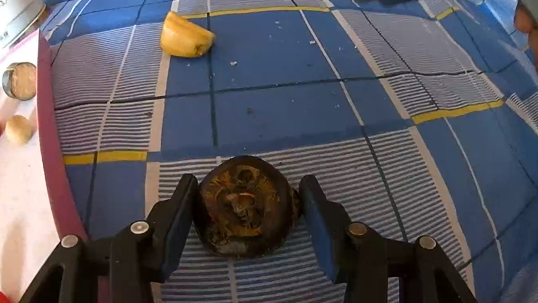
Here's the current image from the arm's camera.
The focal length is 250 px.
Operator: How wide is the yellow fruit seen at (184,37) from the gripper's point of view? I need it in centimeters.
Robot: About 2.9 centimeters, judging by the image.
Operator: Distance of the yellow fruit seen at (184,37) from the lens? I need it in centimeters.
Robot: Roughly 17.5 centimeters from the viewpoint.
